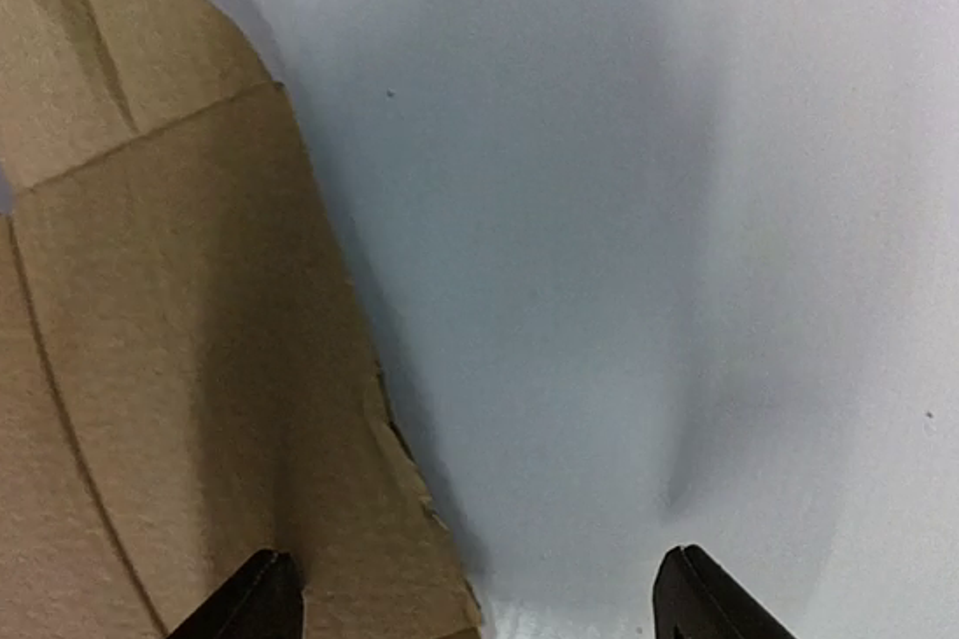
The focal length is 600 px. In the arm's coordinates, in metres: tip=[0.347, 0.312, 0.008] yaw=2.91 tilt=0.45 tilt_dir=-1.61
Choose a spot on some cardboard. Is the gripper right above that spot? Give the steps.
Cardboard: at (163, 403)
Spot straight below the gripper: (485, 551)
Error right in the picture: about -0.056 m
Error up in the picture: about 0.030 m
Picture right, in the arm's axes = (cos(yaw), sin(yaw)) = (cos(2.91), sin(2.91)) = (-0.973, 0.230)
Picture up, in the arm's axes = (-sin(yaw), cos(yaw)) = (-0.230, -0.973)
Move = error right * picture right + error up * picture up = -0.056 * (-0.973, 0.230) + 0.030 * (-0.230, -0.973) = (0.048, -0.042) m
New position = tip + move = (0.347, 0.312) + (0.048, -0.042) = (0.395, 0.270) m
Length of the move = sqrt(0.048^2 + (-0.042)^2) = 0.064 m
Lined up (within 0.02 m)? 0.064 >= 0.02, so no
